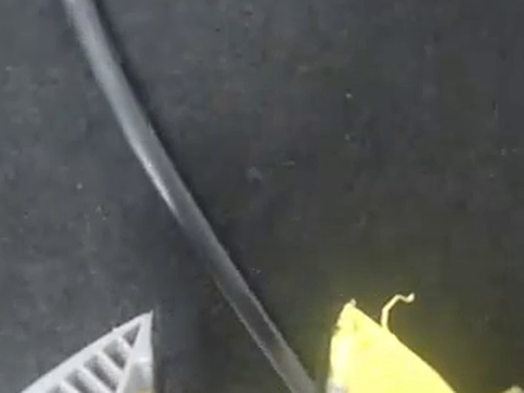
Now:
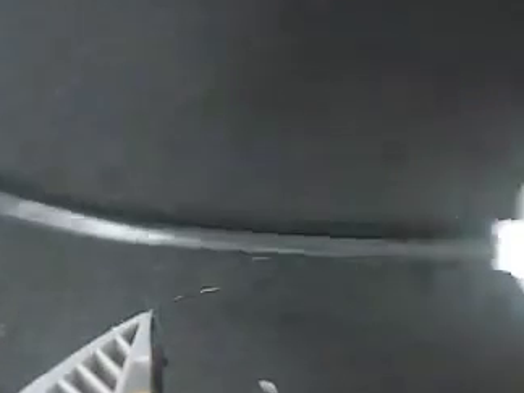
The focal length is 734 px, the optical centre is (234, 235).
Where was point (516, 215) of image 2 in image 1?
out of view
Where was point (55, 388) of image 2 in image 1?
on the gripper
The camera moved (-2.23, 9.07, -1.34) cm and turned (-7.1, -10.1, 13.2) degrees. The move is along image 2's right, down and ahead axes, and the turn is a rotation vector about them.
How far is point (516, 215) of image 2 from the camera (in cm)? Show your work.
Same point in image 1: out of view, so can't triangulate
Depth ≈ 17.6 cm
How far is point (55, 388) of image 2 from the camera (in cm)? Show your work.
Same point in image 1: it moves with the camera, so can't triangulate
Depth ≈ 10.7 cm
